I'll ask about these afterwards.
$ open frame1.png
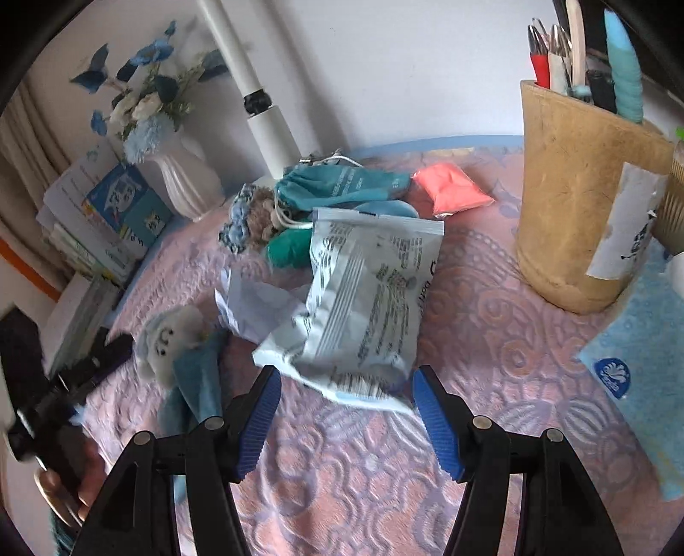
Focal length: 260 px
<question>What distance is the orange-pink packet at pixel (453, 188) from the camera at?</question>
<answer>~0.190 m</answer>
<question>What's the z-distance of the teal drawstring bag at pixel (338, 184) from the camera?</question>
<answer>~0.241 m</answer>
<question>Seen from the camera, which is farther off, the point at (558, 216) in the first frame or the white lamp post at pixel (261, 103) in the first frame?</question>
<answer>The white lamp post at pixel (261, 103) in the first frame</answer>
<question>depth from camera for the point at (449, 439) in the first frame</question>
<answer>~0.070 m</answer>
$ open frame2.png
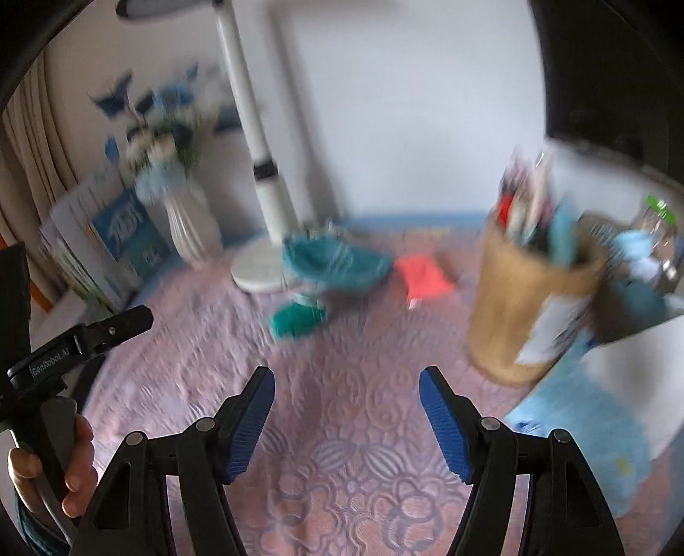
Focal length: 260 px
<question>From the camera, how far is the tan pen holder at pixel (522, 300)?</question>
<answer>~0.131 m</answer>
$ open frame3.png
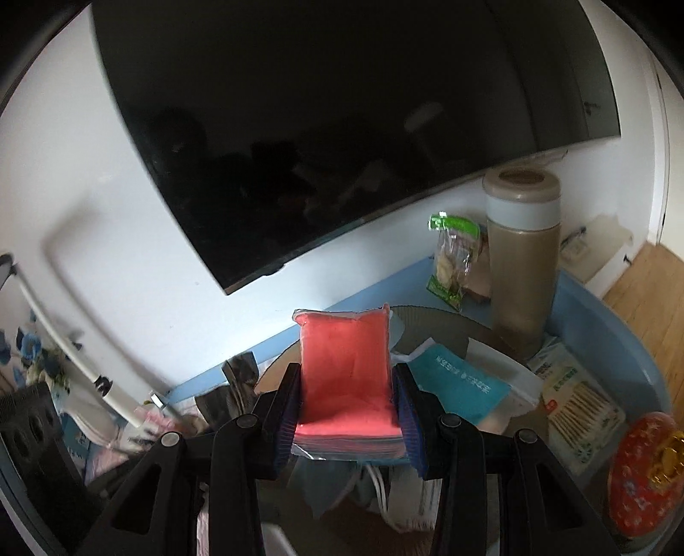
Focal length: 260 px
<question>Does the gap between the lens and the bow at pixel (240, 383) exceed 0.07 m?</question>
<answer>Yes</answer>
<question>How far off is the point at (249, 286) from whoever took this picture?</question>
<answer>~0.399 m</answer>
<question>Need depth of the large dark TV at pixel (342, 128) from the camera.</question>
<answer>~0.223 m</answer>
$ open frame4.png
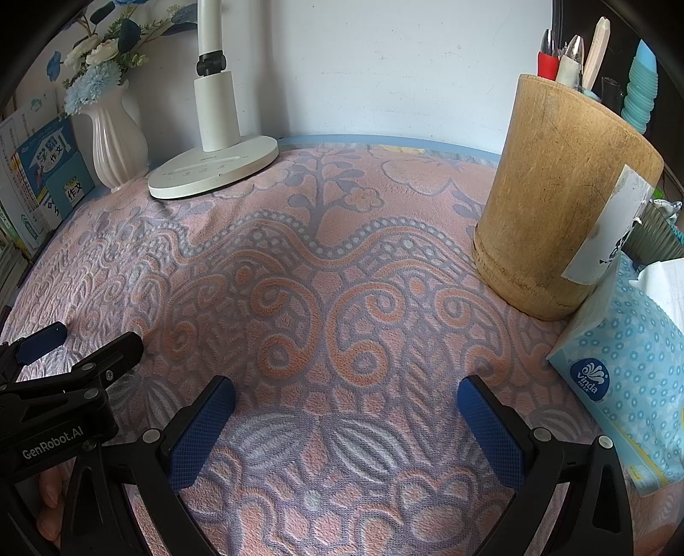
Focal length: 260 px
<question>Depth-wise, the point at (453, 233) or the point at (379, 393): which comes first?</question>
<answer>The point at (379, 393)</answer>
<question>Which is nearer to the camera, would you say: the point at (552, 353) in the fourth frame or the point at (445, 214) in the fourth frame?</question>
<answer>The point at (552, 353) in the fourth frame</answer>
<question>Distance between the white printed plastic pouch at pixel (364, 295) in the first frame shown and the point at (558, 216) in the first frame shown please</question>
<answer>~0.109 m</answer>
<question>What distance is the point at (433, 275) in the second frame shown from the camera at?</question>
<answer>~0.259 m</answer>
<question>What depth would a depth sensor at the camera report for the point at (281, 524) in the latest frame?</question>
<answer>~0.073 m</answer>
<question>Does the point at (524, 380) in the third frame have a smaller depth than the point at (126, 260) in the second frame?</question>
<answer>Yes</answer>
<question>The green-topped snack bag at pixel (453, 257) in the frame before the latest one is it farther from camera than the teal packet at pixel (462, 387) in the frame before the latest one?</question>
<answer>Yes</answer>
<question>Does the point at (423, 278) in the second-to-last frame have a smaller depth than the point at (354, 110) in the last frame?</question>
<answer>No</answer>
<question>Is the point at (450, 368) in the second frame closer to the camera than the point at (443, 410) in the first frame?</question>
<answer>No</answer>
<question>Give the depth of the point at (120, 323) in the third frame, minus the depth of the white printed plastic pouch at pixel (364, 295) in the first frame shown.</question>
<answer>0.228 m</answer>
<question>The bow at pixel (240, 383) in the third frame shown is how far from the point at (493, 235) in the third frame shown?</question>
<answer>~0.230 m</answer>
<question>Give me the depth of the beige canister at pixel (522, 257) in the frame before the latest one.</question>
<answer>~0.185 m</answer>
